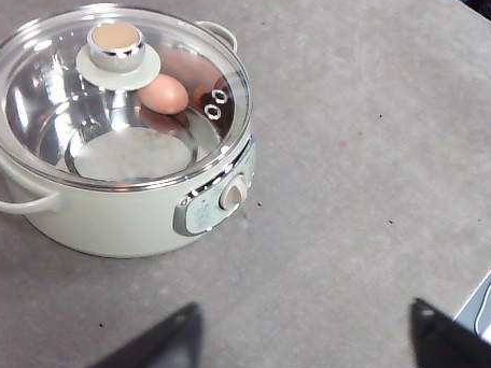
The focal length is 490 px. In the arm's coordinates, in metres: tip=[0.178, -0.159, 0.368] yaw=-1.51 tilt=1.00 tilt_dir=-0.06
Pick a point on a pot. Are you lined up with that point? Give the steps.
Pot: pixel (114, 211)
Spot straight below the gripper: below the image
Error right in the image ≈ -0.123 m
Error up in the image ≈ 0.198 m
Image right, in the arm's axes = (cos(yaw), sin(yaw)) = (cos(-1.51), sin(-1.51)) = (0.061, -0.998)
Image up, in the arm's axes = (-sin(yaw), cos(yaw)) = (0.998, 0.061)
Move = error right * image right + error up * image up = -0.123 * (0.061, -0.998) + 0.198 * (0.998, 0.061) = (0.190, 0.135) m
Target = tip + move = (0.178, -0.159) + (0.190, 0.135) = (0.368, -0.024) m
Length of the move = sqrt(0.190^2 + 0.135^2) = 0.233 m
Lined up (within 0.02 m)? 0.233 >= 0.02, so no
